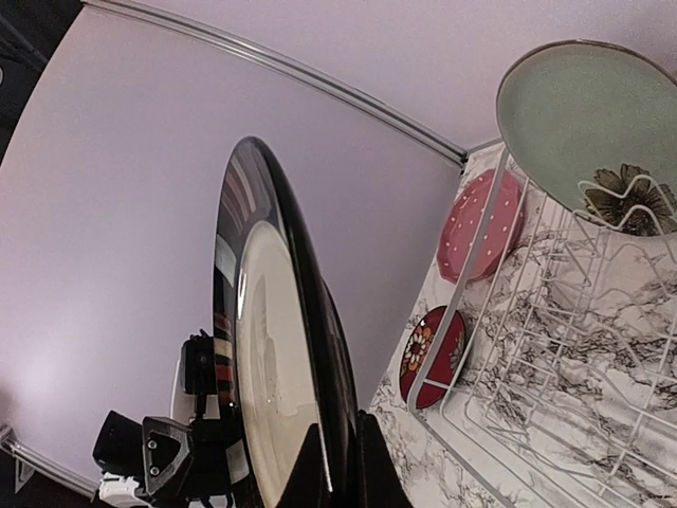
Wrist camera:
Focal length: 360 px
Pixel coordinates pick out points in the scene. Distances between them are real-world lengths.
Tell me how far it is between point column 202, row 83 and point column 499, row 145. Roughly is fine. Reply in plain English.
Looks like 0.58 m.

Which is at less depth: point column 16, row 268 or point column 564, row 284? Reply in plain English.
Point column 564, row 284, by the look of it.

Distance of point column 499, row 145 from the lens? Roughly is fine. Reply in plain English.
Around 0.58 m.

